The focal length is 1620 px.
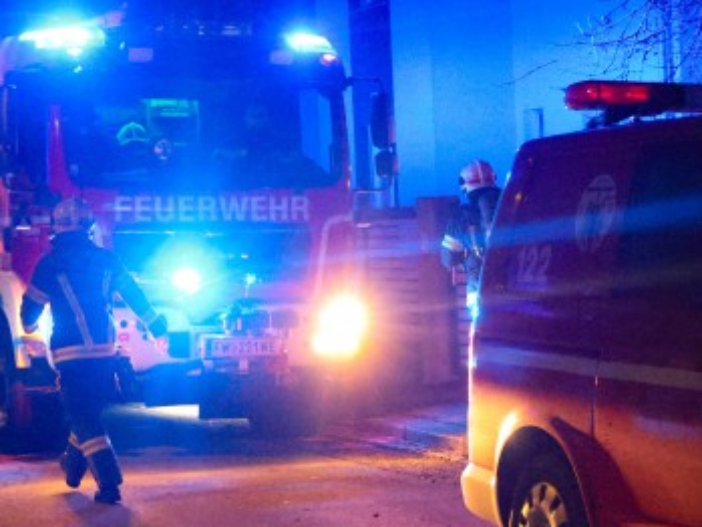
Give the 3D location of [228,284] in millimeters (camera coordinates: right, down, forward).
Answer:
(-920, 159, 12170)

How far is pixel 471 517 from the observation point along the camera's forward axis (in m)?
9.25

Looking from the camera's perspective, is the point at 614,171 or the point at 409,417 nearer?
the point at 614,171

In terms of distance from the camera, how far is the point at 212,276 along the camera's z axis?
39.7 feet

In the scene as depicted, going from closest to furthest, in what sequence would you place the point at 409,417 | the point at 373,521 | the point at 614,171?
the point at 614,171 → the point at 373,521 → the point at 409,417

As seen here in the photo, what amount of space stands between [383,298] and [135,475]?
4625 millimetres

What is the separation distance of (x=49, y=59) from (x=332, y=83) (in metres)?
2.35

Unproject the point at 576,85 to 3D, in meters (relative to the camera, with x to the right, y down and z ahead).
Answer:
(0.88, -0.69, 6.38)

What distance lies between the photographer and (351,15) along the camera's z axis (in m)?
31.9

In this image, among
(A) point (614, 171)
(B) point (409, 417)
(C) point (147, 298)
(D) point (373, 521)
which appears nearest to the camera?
(A) point (614, 171)

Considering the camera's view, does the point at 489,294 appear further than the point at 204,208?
No

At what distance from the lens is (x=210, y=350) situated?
12.1 metres

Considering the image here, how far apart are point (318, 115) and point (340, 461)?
2889mm

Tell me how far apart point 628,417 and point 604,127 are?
1322 mm

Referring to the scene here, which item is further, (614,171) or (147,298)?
(147,298)

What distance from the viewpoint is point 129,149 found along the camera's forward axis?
11944 mm

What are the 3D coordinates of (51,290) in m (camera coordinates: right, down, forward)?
(-1.88, 0.17, 10.16)

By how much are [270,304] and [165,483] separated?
2.07 m

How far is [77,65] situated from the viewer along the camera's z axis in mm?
11827

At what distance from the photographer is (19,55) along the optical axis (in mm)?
12051

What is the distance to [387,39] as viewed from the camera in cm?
3056

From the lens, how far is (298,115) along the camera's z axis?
1280cm

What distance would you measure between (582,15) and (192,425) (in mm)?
14219
